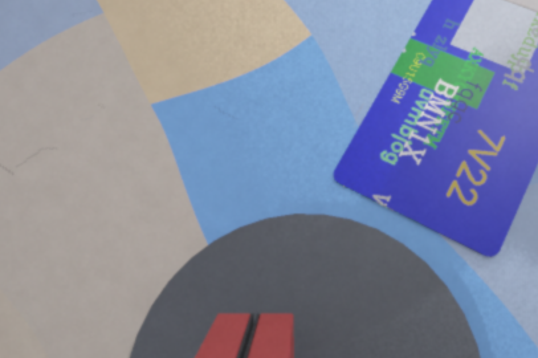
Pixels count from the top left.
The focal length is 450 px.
For alignment with the spot at pixel (x=73, y=45), how should the TCP move across and up or down in its own frame? Roughly is fine.
left: 3 inches and up: 3 inches
How would you describe where the spot at pixel (x=501, y=228) is, relative to the fingers, on all three gripper axes? Roughly is fine.
right: 3 inches, up: 1 inch and forward: 1 inch
how far the card seen at (x=465, y=116) from gripper fingers
Roughly is fine.
4 inches
How far in front of the end effector tip, along its axis, is the spot at pixel (x=73, y=45)? Roughly is fine.
3 inches
